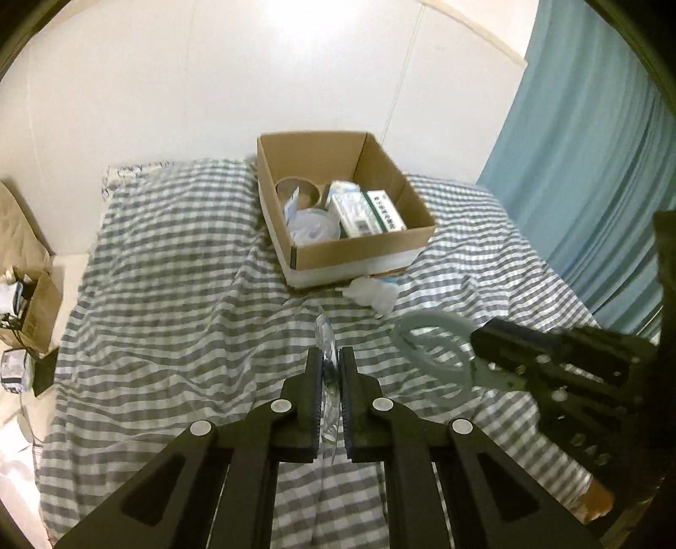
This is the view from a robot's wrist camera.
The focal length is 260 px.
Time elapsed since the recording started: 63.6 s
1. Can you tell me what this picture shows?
A robot's black gripper reaches over a checked cloth where an open cardboard box holds a few items, with a second gripper holding a pale grey looped object on the right.
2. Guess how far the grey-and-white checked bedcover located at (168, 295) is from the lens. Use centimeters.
27.2 cm
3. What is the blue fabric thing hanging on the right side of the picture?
Curtain
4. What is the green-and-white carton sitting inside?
Box
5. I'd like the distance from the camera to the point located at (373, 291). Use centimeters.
31.0 cm
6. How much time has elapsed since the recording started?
63.6 seconds
